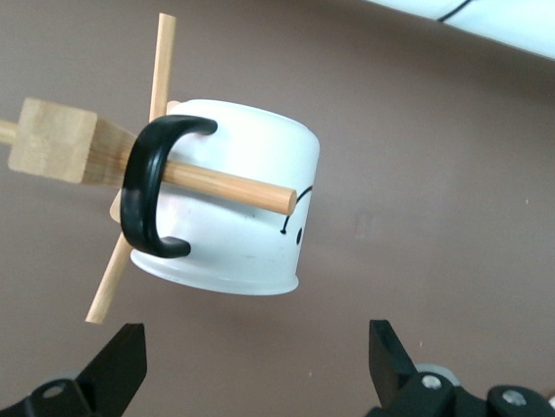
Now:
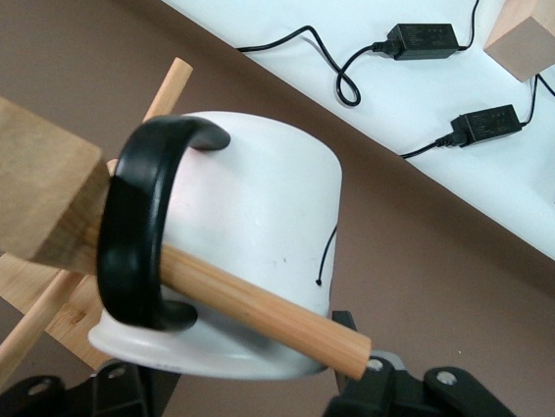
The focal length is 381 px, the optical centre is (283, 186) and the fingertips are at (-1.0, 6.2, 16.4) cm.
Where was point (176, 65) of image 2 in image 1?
[162, 20]
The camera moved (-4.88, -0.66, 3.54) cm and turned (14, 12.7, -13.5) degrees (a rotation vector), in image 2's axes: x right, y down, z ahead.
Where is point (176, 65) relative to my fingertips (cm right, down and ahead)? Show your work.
Match in image 1: (162, 20)
Lens distortion: small
Without the rotation = (162, 20) rotated by (-14, -12.7, 13.5) degrees = (109, 79)
Shift in x = 109 - 176 = -67 px
Pixels from centre = 109 - 283 = -174 px
Depth = (focal length · move right - pixels from centre · move ahead) / shift = (381 · (-4.88) - (-174) · 3.54) / (-67) = (-1859.28 - (-615.96)) / (-67) = -1243.32 / (-67) = 18.6 cm
Right of the camera = (x - centre x) · depth / focal length = (176 - 283) · 18.6 / 381 = -5.2 cm
Down from the camera = (y - centre y) · depth / focal length = (65 - 186) · 18.6 / 381 = -5.9 cm
Offset = (right, down, depth) - fingertips = (-5.2, -5.9, 18.6) - (-1.0, 6.2, 16.4) = (-4.2, -12.1, 2.2) cm
Between the fingers? no
